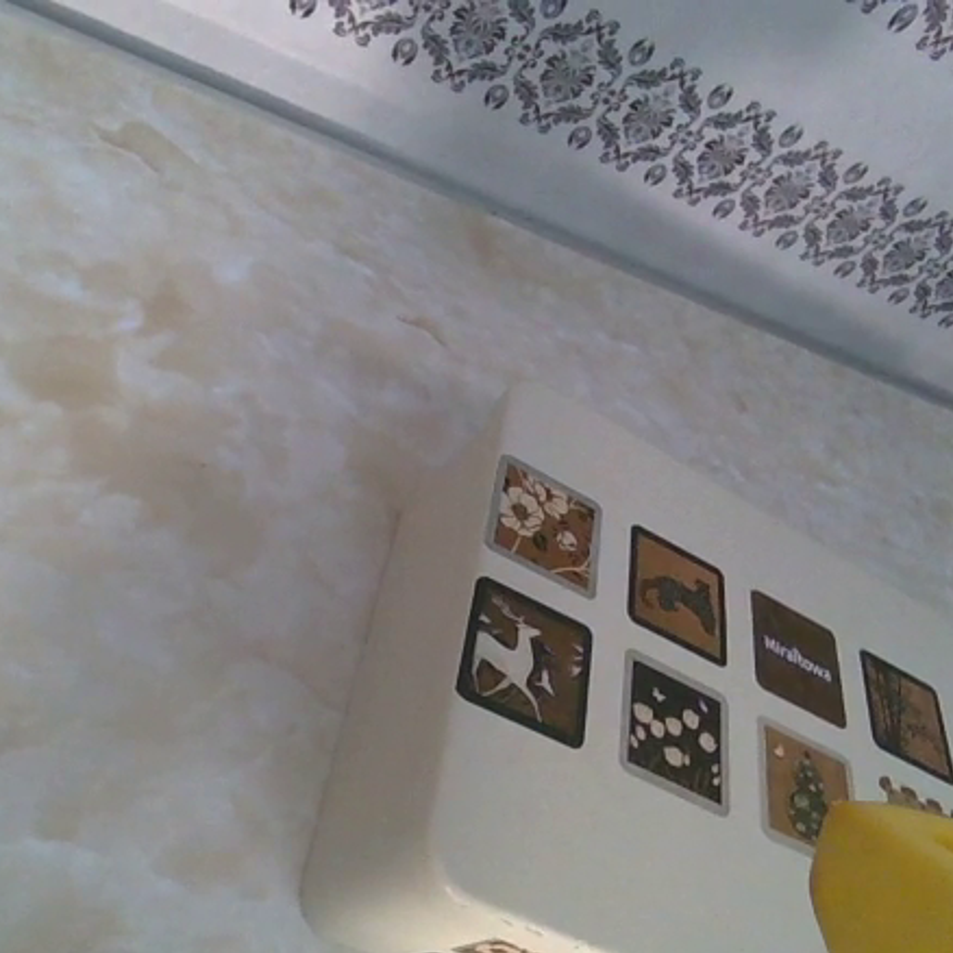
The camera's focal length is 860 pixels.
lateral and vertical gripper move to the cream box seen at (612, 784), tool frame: Right: 5.9 centimetres, down: 8.6 centimetres.
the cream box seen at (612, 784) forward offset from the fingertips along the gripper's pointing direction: 10.3 centimetres.
